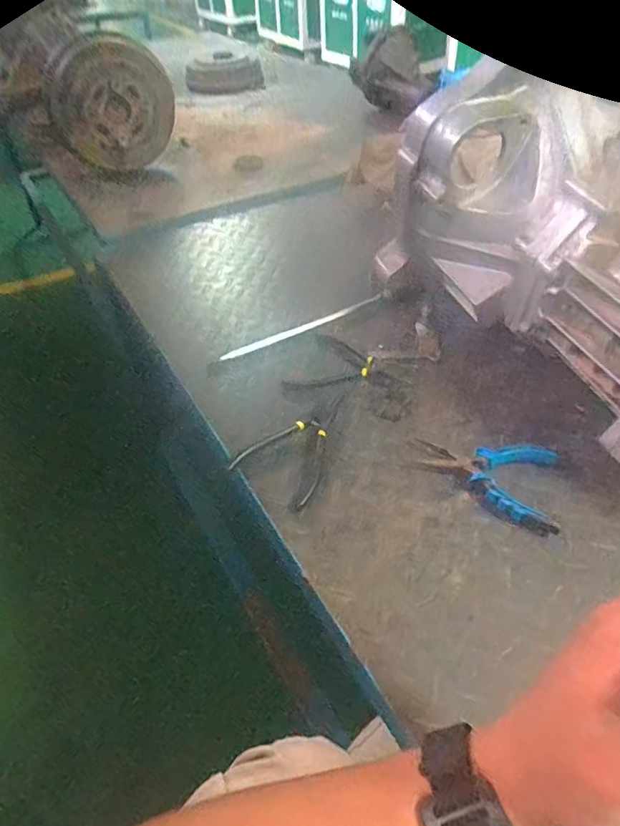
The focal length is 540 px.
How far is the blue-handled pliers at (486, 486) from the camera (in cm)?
54.0
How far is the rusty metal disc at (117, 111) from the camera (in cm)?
102.3
